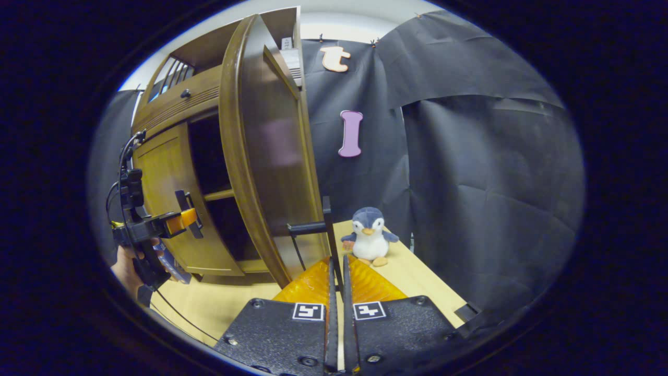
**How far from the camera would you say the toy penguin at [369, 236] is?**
Roughly 50.6 centimetres

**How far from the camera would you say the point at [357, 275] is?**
Roughly 10.1 centimetres

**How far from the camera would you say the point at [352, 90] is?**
Roughly 83.9 centimetres

